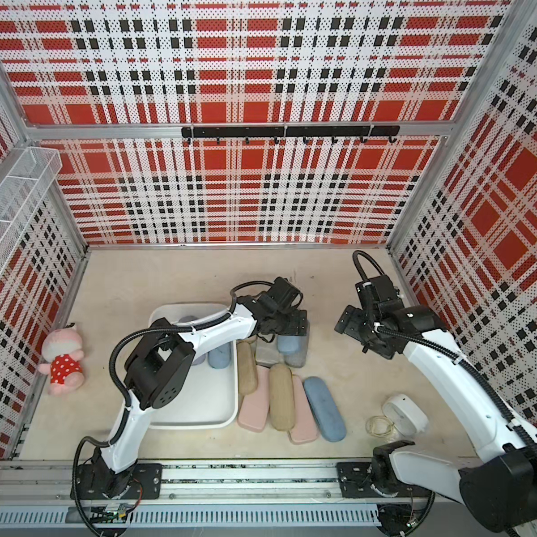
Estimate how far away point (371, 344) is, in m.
0.68
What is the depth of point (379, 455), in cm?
67.8
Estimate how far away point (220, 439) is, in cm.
80.7
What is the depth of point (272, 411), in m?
0.80
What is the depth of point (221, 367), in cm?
91.3
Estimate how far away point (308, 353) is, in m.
0.95
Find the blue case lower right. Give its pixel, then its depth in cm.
(331, 427), 81.3 cm
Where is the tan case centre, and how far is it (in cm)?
(281, 382), 83.0 cm
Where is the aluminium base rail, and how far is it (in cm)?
(224, 493), 74.3 cm
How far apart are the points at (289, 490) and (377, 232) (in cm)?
92.1
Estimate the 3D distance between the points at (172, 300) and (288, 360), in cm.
42.2
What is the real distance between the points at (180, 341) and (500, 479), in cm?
45.3
